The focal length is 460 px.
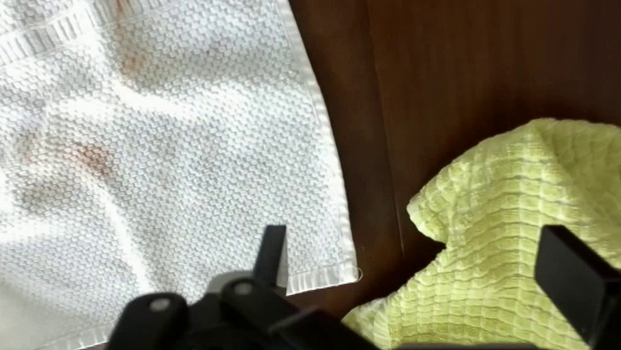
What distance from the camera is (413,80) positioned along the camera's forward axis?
0.280m

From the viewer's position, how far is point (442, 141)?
29.2 cm

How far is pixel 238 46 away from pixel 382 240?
0.157 meters

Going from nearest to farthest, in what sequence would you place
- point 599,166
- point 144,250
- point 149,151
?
point 599,166
point 149,151
point 144,250

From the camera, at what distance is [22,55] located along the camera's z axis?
0.934 ft

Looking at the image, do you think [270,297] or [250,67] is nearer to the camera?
[270,297]

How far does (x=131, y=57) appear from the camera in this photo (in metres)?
0.278

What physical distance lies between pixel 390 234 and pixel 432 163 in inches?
2.22

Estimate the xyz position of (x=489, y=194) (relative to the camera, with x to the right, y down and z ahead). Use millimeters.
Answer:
(93, 10, 237)

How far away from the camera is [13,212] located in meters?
0.317

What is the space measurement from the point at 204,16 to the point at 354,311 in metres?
0.221

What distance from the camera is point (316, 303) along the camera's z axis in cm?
34.0

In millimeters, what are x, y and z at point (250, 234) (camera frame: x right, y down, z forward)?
(-41, 41, 321)

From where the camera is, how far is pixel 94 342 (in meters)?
0.353

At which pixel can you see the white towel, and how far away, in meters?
(191, 147), 0.301 meters

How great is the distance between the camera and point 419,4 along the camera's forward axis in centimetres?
26.5

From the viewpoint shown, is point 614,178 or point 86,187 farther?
point 86,187

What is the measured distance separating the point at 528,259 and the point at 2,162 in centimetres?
33.1
